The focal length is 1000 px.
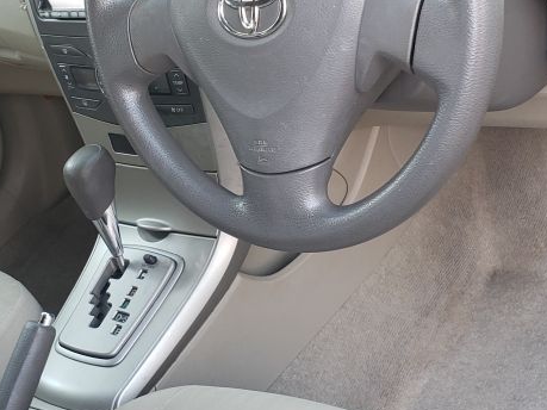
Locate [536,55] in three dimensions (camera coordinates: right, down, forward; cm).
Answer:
(34, -19, 128)

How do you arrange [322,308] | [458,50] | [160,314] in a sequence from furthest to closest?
[322,308] > [160,314] > [458,50]

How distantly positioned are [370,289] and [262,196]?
87 cm

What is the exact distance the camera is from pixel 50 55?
61.1 inches

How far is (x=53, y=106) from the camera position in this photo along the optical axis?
2394 millimetres

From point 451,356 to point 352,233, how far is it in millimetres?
891

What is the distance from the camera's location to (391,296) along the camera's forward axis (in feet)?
6.11

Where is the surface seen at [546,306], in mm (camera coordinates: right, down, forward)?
(491, 182, 1840)

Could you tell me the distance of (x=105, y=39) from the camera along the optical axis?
114 cm

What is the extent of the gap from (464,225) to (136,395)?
32.0 inches

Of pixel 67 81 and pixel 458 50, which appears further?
pixel 67 81

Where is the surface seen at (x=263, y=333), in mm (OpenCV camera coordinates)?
(-16, 208, 1641)

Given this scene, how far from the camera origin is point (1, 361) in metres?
1.26

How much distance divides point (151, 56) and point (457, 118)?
1.21 ft

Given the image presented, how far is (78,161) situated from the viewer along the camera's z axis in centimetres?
129

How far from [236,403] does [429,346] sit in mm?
819

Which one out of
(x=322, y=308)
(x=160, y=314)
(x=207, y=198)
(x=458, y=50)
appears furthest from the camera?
(x=322, y=308)

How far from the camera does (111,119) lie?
157 cm

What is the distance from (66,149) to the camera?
2441 mm

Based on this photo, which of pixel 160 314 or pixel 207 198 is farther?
pixel 160 314

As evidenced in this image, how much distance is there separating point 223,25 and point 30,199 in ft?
5.01

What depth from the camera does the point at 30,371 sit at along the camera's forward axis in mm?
1085

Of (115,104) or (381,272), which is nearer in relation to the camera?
(115,104)
